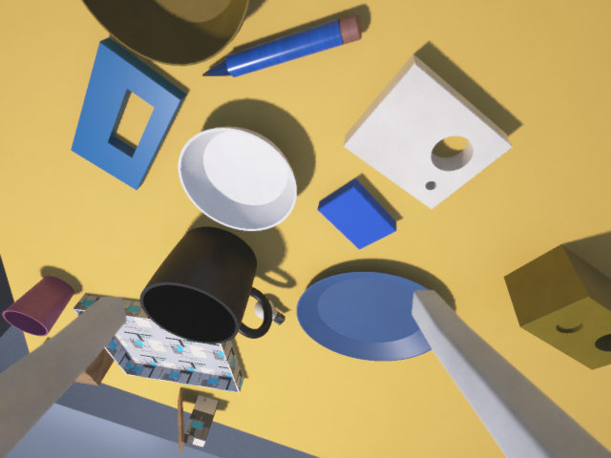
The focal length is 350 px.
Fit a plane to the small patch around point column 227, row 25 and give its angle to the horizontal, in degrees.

About 56 degrees.

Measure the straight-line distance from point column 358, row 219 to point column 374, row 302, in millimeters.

About 132 millimeters.

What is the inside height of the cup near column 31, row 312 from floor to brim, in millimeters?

About 57 millimeters.

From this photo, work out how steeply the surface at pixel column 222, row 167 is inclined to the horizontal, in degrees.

About 0 degrees.

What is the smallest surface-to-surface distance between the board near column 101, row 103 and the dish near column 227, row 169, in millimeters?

About 24 millimeters.

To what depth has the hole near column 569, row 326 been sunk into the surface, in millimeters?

About 4 millimeters.

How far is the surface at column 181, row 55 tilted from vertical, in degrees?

About 14 degrees.

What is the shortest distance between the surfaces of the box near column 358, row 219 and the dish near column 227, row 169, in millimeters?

About 25 millimeters.

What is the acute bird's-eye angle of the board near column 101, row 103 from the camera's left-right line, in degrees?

About 53 degrees.

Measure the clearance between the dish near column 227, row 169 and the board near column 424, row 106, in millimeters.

About 43 millimeters.

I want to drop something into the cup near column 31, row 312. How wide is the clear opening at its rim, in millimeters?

About 53 millimeters.

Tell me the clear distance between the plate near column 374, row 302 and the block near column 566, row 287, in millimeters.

About 60 millimeters.

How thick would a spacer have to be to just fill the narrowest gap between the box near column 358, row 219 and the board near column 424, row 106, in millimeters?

About 26 millimeters.

